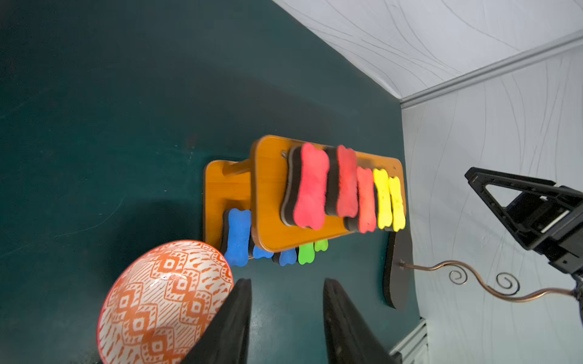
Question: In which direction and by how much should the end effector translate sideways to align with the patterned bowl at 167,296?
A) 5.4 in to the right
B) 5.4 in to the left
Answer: B)

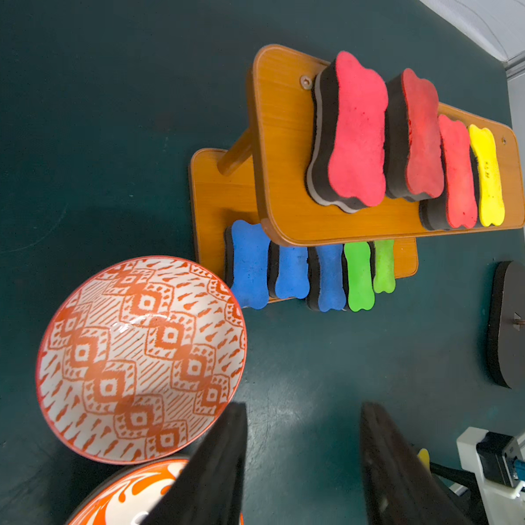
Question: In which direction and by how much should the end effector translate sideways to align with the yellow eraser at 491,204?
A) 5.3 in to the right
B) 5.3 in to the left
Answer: A)

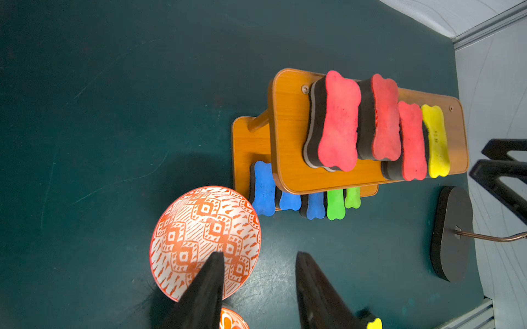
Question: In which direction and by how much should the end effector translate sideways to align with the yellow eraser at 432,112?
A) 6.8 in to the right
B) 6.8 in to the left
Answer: A)

